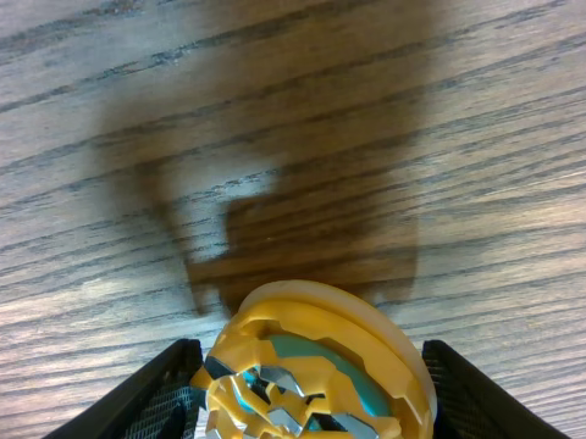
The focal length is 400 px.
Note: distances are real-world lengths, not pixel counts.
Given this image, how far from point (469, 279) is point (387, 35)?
66 millimetres

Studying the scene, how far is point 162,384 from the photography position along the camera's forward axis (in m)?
0.073

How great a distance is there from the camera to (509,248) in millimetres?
97

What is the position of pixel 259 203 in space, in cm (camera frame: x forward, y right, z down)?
(8.7, -0.7, -0.4)

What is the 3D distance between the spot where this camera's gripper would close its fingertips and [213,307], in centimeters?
2.7

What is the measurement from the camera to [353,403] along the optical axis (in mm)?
71

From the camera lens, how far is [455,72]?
7.3 centimetres

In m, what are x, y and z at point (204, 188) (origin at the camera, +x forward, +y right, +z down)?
(0.084, -0.019, -0.007)

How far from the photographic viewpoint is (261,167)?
0.082m

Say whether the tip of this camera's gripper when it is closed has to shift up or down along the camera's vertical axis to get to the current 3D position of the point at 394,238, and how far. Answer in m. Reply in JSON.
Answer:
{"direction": "up", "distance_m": 0.030}

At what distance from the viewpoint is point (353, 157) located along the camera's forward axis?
0.082 m

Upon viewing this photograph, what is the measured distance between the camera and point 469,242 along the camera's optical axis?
0.314ft

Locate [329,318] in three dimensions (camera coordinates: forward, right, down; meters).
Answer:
(0.077, 0.007, 0.019)

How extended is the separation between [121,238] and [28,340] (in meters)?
0.045

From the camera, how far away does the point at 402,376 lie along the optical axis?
7.3 cm

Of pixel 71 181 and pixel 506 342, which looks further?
pixel 506 342

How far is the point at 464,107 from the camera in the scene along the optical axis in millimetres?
77

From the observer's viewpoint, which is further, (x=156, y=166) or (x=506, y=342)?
(x=506, y=342)

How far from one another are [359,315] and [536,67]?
5.9cm

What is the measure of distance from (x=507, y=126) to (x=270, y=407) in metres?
0.073

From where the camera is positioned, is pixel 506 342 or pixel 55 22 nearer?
pixel 55 22

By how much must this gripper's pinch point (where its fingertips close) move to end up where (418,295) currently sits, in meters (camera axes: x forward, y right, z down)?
(0.010, 0.031, -0.014)

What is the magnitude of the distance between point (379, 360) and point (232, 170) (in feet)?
0.155

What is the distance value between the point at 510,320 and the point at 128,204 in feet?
0.349

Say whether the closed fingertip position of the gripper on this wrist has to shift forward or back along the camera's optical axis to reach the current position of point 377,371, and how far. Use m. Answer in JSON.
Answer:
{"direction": "back", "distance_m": 0.022}
